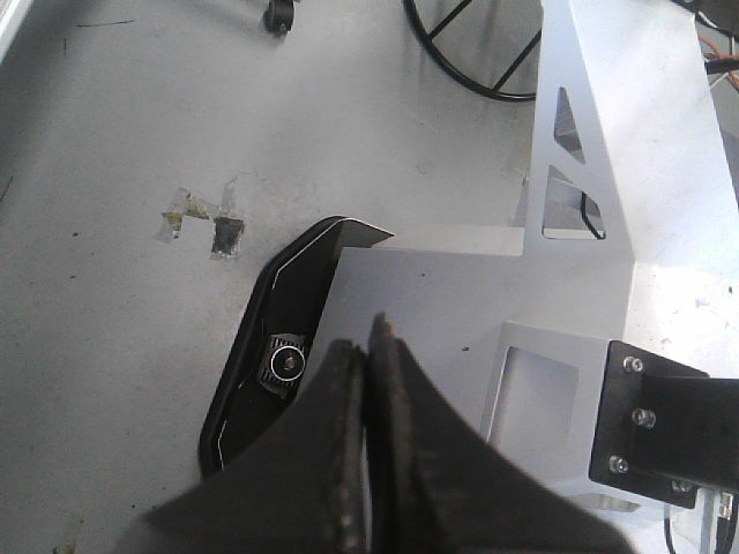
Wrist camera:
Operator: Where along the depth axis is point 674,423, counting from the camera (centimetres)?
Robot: ~27.3 centimetres
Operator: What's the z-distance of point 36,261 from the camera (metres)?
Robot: ~0.885 metres
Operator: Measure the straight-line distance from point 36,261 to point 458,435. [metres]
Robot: ~0.962 metres
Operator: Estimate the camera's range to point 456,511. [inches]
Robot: ~2.4 inches
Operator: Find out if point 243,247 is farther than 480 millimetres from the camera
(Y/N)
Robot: Y
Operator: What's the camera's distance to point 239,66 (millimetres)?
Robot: ~1089 millimetres
